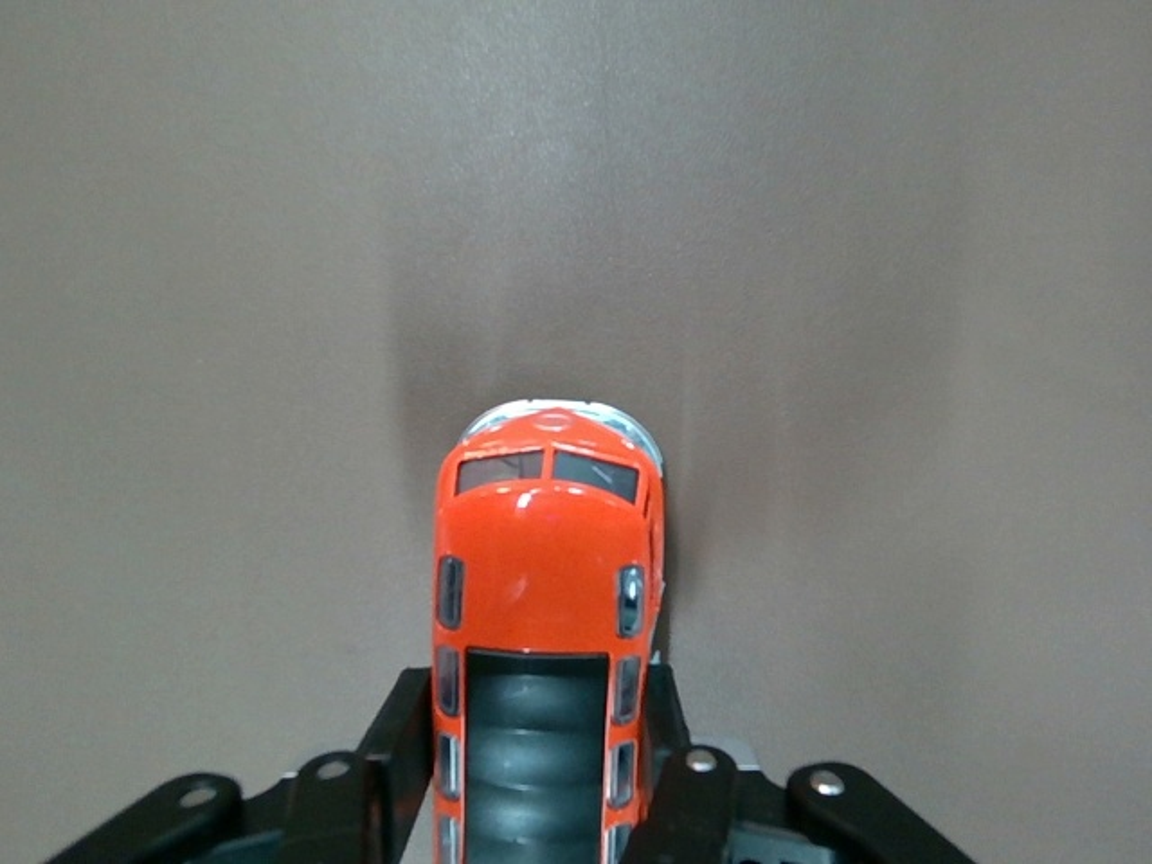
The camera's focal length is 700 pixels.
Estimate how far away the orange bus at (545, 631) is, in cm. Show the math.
Actual span ≈ 4.3 cm
Edge pixels: (434, 631), (654, 631)
Span in the image = 654 - 434 = 220 px
Distance from the camera = focal length · actual span / span in the image = 700 · 4.3 / 220 = 13.7 cm
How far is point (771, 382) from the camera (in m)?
0.171
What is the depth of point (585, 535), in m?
0.132
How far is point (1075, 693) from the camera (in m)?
0.177
